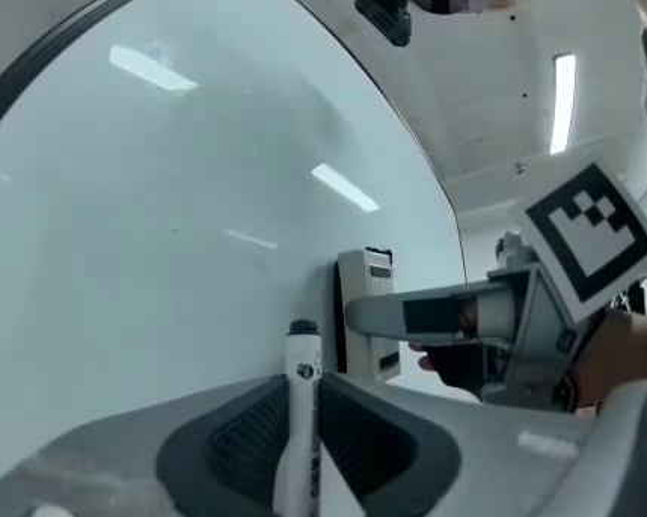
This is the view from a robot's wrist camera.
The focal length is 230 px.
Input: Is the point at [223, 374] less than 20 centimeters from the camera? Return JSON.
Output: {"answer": true}
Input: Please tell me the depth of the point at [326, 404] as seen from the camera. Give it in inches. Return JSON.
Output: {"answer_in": 3.9}
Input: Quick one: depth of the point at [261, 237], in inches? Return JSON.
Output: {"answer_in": 6.0}
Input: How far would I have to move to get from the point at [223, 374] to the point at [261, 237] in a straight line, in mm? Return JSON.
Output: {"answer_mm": 92}
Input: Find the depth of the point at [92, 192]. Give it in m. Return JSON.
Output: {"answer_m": 0.075}
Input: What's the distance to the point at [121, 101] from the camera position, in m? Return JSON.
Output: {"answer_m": 0.085}
